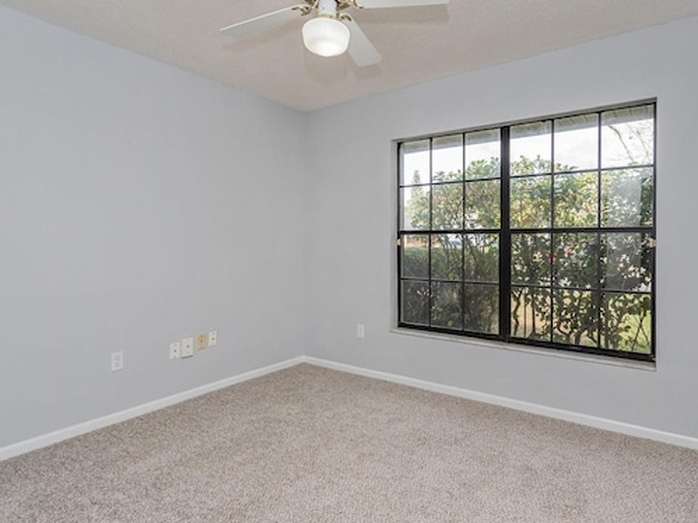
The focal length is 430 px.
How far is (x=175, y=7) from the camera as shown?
2474 millimetres

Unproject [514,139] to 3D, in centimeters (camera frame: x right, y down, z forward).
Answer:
(125, -93, 313)

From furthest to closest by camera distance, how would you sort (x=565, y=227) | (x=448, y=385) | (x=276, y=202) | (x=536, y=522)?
1. (x=276, y=202)
2. (x=448, y=385)
3. (x=565, y=227)
4. (x=536, y=522)

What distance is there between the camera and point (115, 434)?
9.35ft

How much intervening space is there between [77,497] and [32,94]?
7.26 ft

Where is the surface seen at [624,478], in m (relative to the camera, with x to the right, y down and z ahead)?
(1.39, 1.10, 2.07)

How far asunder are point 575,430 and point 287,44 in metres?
3.14

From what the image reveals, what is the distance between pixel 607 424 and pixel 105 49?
13.4 ft

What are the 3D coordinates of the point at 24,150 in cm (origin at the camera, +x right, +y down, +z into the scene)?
(-185, -64, 263)

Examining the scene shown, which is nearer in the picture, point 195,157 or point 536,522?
point 536,522

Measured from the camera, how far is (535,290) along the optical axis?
9.99 feet

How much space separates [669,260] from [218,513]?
108 inches

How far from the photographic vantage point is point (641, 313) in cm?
262

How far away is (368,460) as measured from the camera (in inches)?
93.8

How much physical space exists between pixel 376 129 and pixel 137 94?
1.85 m

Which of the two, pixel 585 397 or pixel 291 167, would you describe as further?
pixel 291 167

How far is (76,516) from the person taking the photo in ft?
6.58

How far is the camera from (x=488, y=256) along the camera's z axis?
3.29 m

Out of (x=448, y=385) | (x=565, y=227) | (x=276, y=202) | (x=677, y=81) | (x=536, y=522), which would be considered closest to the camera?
(x=536, y=522)

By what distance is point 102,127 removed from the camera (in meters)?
2.95

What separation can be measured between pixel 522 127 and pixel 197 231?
8.64 ft

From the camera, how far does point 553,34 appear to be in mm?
2570

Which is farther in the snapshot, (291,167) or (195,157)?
(291,167)
